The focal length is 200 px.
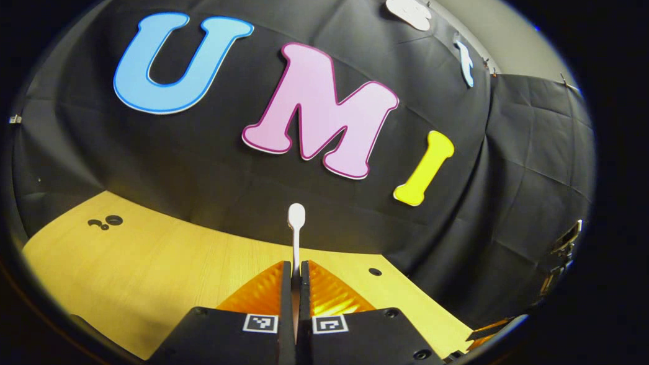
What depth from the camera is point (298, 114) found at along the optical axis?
0.434 metres

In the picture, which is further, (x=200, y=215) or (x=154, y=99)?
(x=200, y=215)

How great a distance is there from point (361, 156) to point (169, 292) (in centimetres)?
57.8

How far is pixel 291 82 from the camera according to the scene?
15.55 inches

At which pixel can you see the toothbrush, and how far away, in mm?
(295, 227), 157 mm

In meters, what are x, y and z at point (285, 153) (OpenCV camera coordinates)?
(-0.093, -0.078, 0.463)

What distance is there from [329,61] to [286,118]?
0.197 metres

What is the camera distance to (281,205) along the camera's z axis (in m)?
0.521

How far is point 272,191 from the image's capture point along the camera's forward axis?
495 mm

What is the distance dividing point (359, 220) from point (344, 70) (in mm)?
495

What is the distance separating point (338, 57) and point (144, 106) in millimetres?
489

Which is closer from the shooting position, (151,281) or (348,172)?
(151,281)

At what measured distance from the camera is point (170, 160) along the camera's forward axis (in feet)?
1.236

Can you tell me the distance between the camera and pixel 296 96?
413 millimetres

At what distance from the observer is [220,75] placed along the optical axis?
331 millimetres

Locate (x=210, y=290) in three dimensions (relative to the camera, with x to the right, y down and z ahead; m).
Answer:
(-0.221, 0.256, 0.300)

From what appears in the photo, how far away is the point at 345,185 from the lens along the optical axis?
1.794 ft

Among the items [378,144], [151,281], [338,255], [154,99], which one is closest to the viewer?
[151,281]
